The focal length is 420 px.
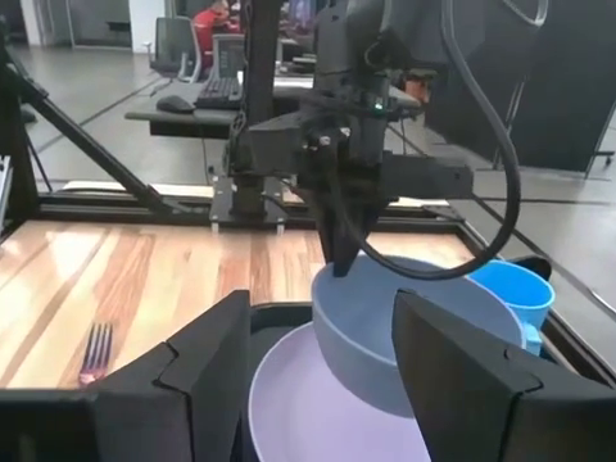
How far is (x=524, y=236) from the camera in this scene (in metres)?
2.820

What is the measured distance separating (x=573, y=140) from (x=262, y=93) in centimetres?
409.0

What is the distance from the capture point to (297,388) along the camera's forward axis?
0.392 m

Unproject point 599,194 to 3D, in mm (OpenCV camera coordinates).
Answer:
(2414, -303, 3601)

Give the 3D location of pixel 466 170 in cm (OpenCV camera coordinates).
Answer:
(10.6, -4.1, 28.8)

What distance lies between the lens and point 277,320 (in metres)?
0.480

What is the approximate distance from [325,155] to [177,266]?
0.368 m

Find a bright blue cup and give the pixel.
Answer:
[513,295]

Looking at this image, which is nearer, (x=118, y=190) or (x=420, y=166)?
(x=420, y=166)

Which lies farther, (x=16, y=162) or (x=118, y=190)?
(x=118, y=190)

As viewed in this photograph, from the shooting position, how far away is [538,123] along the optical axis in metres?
3.801

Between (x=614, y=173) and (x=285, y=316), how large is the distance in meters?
4.676

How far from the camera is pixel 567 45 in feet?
11.450

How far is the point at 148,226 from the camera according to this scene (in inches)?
26.58

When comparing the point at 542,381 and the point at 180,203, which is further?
the point at 180,203

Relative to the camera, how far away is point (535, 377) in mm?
64

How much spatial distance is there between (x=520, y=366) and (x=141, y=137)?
3.970 meters

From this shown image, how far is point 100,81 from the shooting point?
4.525 m
